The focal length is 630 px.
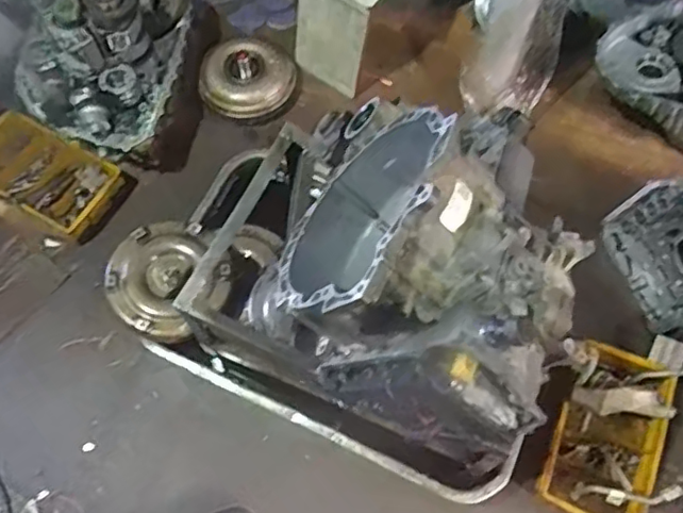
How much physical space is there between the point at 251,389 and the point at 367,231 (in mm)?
471

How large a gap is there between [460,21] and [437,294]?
132.8 cm

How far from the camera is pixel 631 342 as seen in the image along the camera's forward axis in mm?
1496

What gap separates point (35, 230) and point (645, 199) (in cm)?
145.0

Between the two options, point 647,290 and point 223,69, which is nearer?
point 647,290

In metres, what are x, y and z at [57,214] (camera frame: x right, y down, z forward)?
(-0.695, -0.103, 1.555)

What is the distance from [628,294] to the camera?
1.527m

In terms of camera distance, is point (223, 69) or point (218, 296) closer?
point (218, 296)

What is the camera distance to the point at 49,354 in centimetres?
143.3

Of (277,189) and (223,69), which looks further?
(223,69)

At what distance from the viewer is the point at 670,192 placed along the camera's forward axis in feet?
4.640

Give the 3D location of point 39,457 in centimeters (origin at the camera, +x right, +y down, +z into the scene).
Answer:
(-64.0, 42.6, 134.6)

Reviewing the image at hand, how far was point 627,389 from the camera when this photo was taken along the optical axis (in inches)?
50.16

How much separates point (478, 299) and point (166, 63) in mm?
1165

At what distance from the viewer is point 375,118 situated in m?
1.027

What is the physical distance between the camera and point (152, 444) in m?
1.357

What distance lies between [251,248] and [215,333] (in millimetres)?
231

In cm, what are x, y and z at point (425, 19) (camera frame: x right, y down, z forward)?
(24.9, -70.7, 189.4)

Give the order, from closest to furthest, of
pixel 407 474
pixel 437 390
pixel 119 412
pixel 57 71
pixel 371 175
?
pixel 437 390 < pixel 371 175 < pixel 407 474 < pixel 119 412 < pixel 57 71

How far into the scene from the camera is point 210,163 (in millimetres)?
1693

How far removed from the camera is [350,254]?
1.063 meters

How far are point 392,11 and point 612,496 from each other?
4.670 ft

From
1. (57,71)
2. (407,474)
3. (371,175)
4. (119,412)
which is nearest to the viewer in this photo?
(371,175)
